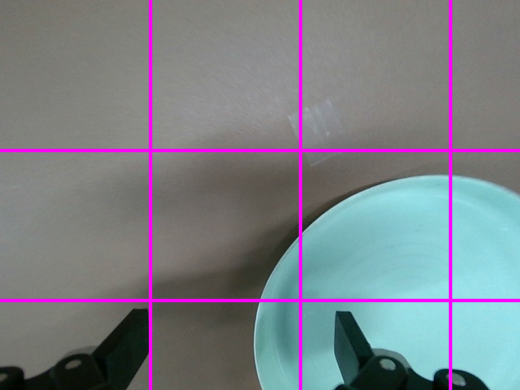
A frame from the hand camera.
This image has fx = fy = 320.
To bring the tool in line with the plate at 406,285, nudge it right.
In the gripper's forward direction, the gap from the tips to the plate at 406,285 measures 1.4 cm.
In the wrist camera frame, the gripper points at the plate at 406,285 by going up.
